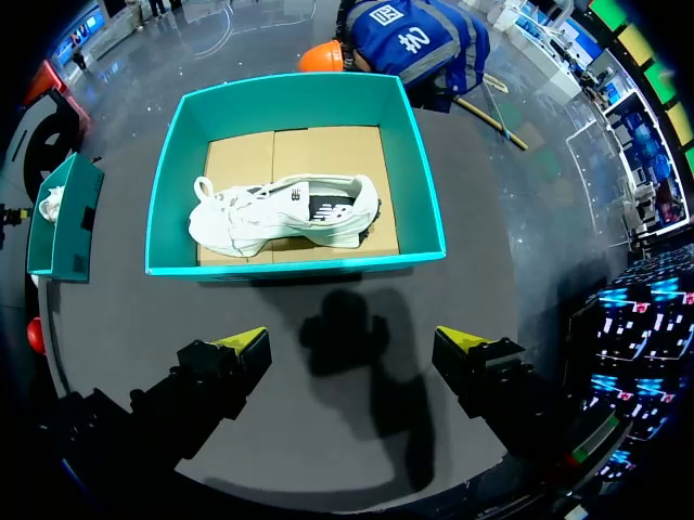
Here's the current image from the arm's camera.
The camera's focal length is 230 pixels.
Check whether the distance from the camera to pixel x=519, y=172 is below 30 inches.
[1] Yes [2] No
2
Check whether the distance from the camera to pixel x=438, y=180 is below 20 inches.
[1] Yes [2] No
1
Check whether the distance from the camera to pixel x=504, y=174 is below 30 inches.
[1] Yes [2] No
2
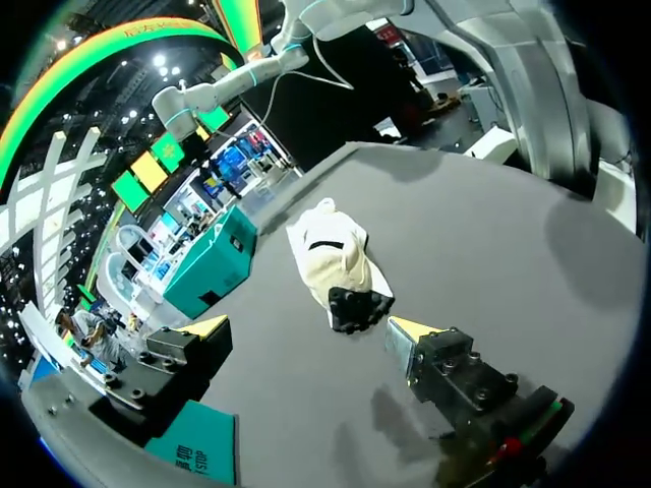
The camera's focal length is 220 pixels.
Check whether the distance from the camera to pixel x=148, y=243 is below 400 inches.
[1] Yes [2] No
1
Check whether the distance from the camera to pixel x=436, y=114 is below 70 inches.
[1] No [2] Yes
1
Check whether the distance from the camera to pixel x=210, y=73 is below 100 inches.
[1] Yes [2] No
2
